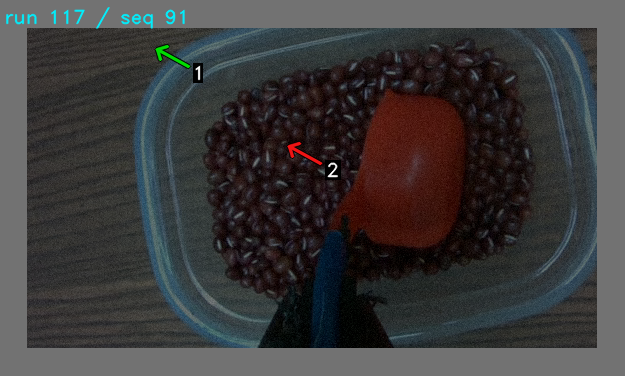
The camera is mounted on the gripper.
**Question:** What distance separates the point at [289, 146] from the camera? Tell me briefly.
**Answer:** Looks like 158 mm.

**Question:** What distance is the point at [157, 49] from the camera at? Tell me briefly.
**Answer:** Around 218 mm.

